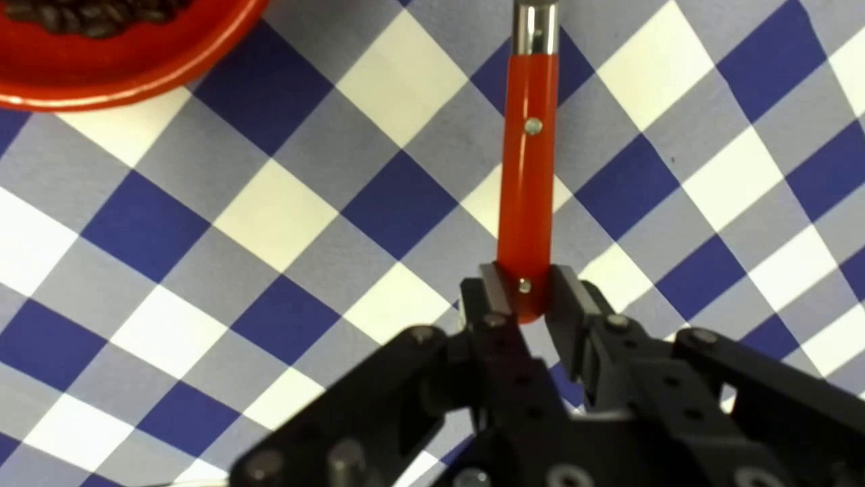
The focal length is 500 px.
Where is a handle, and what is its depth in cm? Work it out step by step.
Pixel: (528, 175)
Opposite edges: (502, 160), (554, 162)
Apparent span = sqrt((554 - 502)^2 + (162 - 160)^2) = 52 px
Actual span: about 1.6 cm
Distance = focal length * actual span / apparent span = 500 * 1.6 / 52 = 15.4 cm
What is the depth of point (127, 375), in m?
0.258
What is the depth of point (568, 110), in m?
0.229
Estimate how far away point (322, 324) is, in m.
0.260
